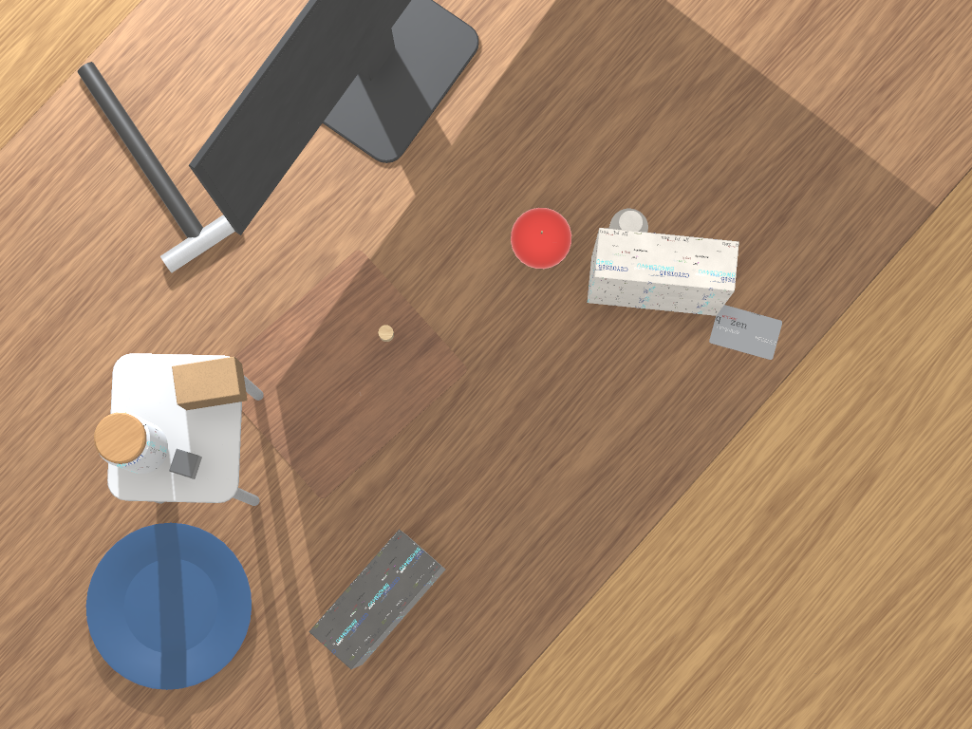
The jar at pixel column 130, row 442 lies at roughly 216 centimetres from the camera.
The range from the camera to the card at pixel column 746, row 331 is 260 centimetres.
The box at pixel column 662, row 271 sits 240 centimetres from the camera.
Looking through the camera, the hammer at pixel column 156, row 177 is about 261 centimetres away.
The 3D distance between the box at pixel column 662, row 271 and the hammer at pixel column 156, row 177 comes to 69 centimetres.
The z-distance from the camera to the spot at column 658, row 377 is 260 centimetres.
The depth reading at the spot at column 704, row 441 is 258 centimetres.
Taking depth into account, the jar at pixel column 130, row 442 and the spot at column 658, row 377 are 75 centimetres apart.
